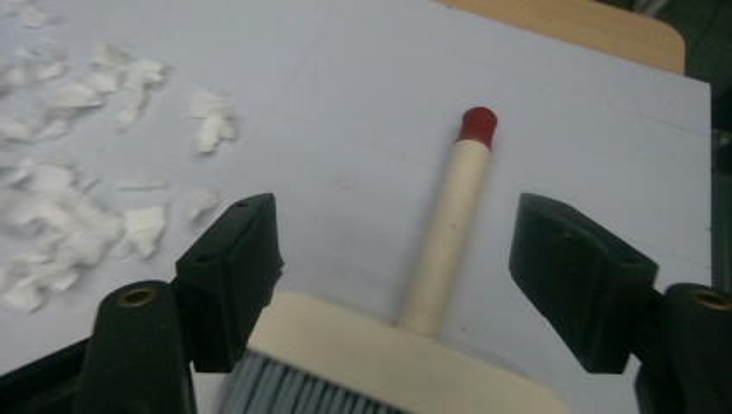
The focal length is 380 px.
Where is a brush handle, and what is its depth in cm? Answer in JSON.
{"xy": [451, 223], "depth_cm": 20.8}
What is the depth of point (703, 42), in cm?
121.9
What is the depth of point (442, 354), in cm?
16.7
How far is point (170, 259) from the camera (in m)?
0.20
